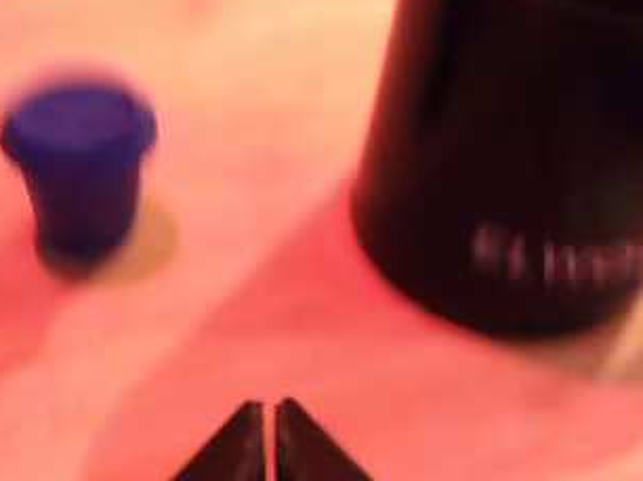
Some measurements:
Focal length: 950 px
### Quick check: width of the dark blue capsule at (78, 160)? Reply in plain English.
Looks like 1.2 inches.

